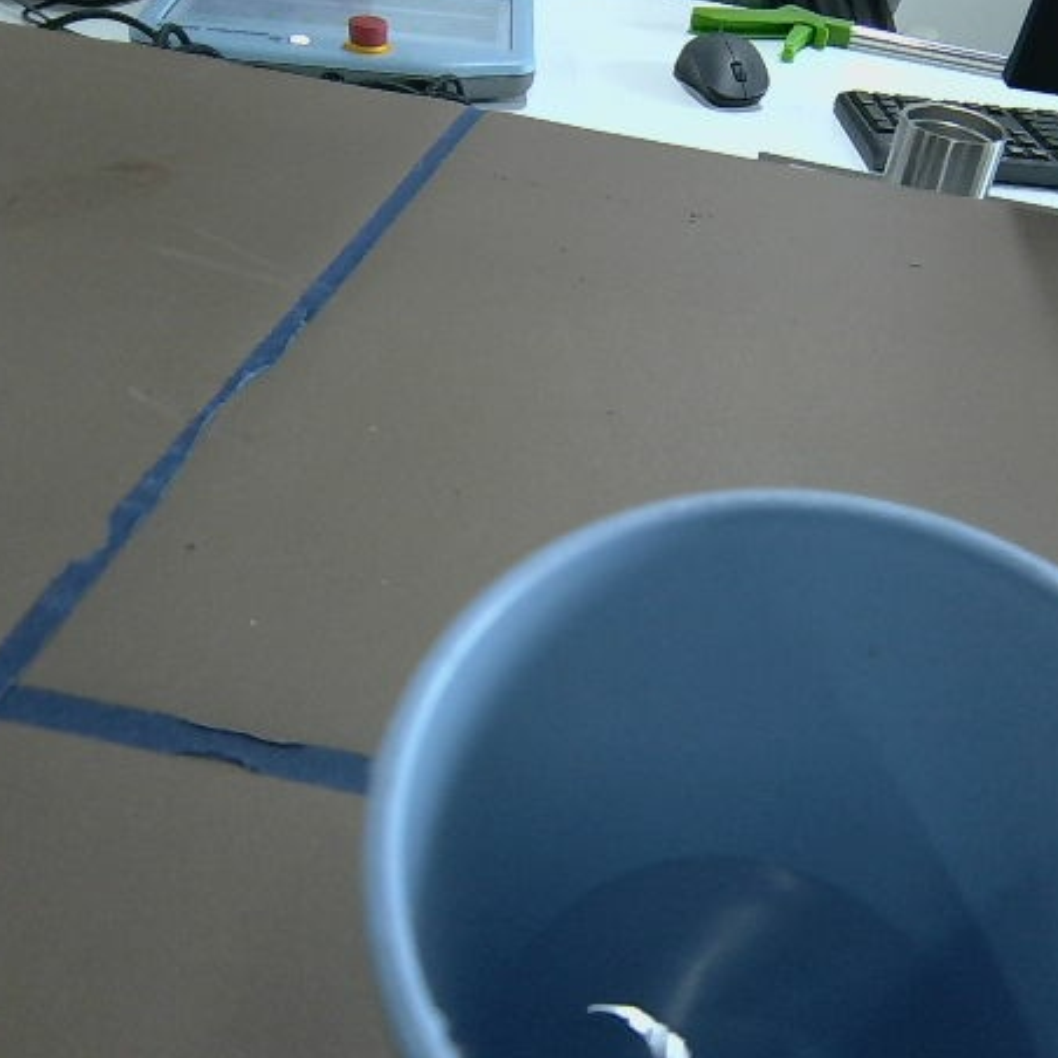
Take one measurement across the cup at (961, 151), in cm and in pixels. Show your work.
True size: about 5.7 cm
Endpoints: (893, 139), (1001, 158)
Size in the image = sqrt((1001 - 893)^2 + (158 - 139)^2) = 110 px
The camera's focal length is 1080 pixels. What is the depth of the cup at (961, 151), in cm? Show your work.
Depth = focal length * true size / size in the image = 1080 * 5.7 / 110 = 56.0 cm
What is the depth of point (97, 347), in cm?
35.0
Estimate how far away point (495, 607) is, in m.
0.158
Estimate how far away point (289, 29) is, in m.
0.823
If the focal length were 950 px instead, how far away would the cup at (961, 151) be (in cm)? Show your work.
Depth = focal length * true size / size in the image = 950 * 5.7 / 110 = 49.2 cm
